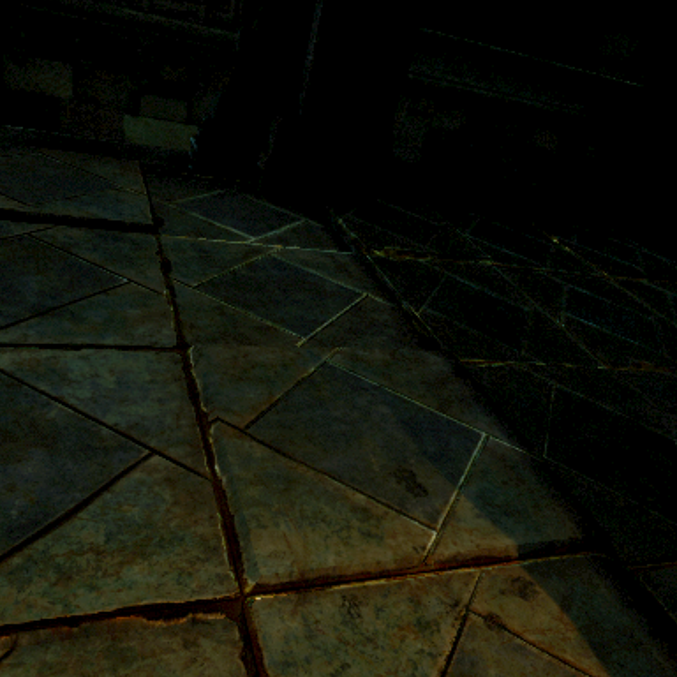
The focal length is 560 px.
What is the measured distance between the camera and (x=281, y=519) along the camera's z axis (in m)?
1.22

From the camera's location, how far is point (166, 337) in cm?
180

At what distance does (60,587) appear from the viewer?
98 cm

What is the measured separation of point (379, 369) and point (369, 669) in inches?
40.3

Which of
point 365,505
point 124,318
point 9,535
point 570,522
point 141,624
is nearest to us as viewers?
point 141,624

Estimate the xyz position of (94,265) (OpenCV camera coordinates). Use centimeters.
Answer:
(-91, -26, 209)

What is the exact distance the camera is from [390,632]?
1.09m

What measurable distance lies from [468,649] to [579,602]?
351 mm

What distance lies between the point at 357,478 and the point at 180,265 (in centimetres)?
128

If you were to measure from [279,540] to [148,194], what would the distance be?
7.23 ft

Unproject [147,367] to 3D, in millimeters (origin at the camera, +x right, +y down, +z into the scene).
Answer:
(-570, 91, 1639)

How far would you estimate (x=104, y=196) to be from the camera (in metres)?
2.60

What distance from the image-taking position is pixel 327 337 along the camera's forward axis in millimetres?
2068

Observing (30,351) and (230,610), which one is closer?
(230,610)

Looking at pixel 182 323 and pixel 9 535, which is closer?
pixel 9 535

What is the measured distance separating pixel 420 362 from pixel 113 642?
1.34 meters

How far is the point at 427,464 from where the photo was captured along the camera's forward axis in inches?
59.8

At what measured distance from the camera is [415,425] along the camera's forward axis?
5.45 ft

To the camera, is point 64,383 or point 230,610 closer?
point 230,610

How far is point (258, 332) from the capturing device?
1.98 m

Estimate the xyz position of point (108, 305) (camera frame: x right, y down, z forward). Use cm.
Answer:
(-78, -10, 188)

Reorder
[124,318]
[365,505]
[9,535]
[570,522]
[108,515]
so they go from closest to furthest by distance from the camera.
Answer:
[9,535]
[108,515]
[365,505]
[570,522]
[124,318]

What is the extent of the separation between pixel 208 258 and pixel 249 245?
27 cm
